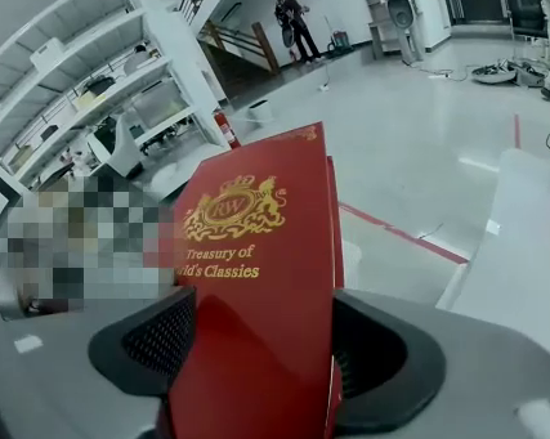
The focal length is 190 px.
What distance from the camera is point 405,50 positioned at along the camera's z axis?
188.1cm

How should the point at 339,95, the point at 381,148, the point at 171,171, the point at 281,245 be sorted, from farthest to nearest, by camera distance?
the point at 339,95, the point at 171,171, the point at 381,148, the point at 281,245

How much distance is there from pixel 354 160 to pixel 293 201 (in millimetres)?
1053

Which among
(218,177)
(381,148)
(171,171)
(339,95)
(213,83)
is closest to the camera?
(218,177)

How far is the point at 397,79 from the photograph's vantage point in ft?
5.428

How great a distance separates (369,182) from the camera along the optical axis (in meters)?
0.868

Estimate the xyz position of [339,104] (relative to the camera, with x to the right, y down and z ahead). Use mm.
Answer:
(658, -1113, 1683)

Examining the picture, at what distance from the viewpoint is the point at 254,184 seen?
0.129 metres

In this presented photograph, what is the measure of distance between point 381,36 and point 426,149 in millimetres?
3504

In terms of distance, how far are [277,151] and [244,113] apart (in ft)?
7.281

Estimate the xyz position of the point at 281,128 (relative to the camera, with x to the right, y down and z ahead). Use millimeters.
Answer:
(73, -906, 1802)

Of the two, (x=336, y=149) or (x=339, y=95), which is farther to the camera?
(x=339, y=95)

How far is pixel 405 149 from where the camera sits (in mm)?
903

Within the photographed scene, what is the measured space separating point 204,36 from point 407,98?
6192 millimetres

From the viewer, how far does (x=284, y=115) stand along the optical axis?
2.101 m

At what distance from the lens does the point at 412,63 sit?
1.885 m

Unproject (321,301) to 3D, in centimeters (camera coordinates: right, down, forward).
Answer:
(2.0, 3.6, 8.3)

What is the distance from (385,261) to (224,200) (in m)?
0.639

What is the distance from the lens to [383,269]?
1.943ft

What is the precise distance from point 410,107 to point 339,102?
0.768m

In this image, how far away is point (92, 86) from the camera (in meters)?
0.895

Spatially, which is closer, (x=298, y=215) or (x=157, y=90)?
(x=298, y=215)

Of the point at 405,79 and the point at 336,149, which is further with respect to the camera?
the point at 405,79
